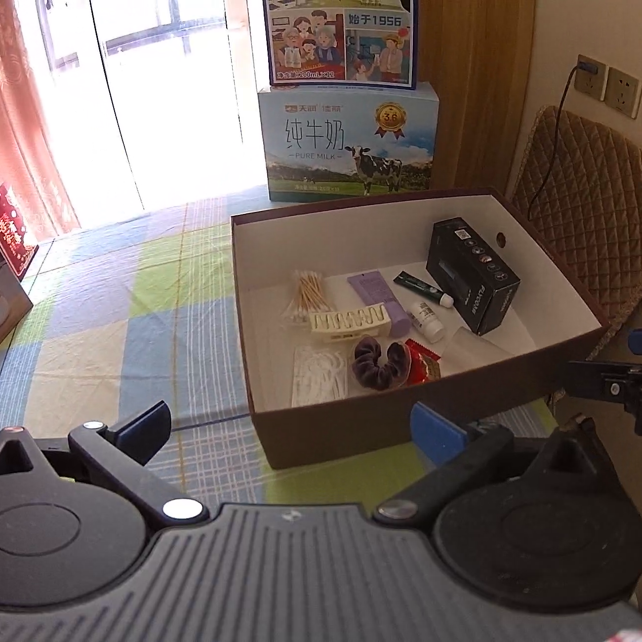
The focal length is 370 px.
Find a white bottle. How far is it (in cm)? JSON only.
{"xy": [425, 322], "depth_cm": 40.2}
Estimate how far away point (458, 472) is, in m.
0.07
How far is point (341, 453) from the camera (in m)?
0.32
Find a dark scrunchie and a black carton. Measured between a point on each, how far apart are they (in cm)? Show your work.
Dark scrunchie: pixel (373, 375), depth ≈ 35.1 cm
Black carton: pixel (464, 266), depth ≈ 39.7 cm
Offset in the image plane ≈ 16.9 cm
Depth offset = 39.7 − 35.1 = 4.6 cm
Total distance = √(offset in the image plane² + depth offset²) = √(16.9² + 4.6²) = 17.5 cm
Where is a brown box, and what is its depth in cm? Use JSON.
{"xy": [554, 322], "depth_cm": 34.8}
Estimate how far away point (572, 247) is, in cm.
61.9
